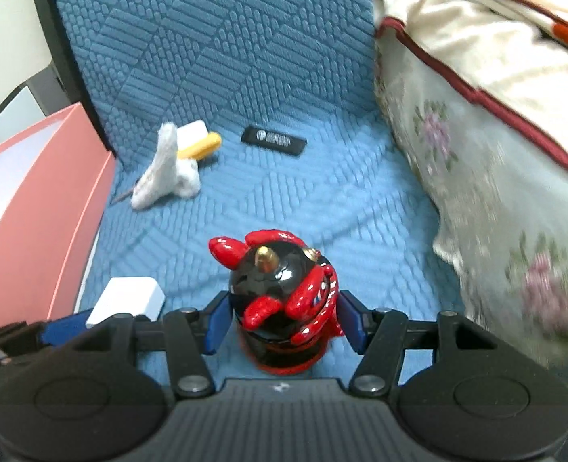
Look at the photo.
[request] Which is farther from the spot the photo was taken from, point (x=502, y=332) or point (x=116, y=275)? Answer in a sentence.
[reply] Point (x=116, y=275) is further.
[request] depth check: point (x=155, y=65) vs point (x=440, y=297), which is farther
Answer in a sentence.
[reply] It would be point (x=155, y=65).
[request] Check whether point (x=72, y=192) lies at a greater depth than point (x=233, y=352). Answer yes or no.
[reply] Yes.
[request] Depth to point (x=158, y=61), please. Tell me briefly.
[reply] Close to 28.3 centimetres.
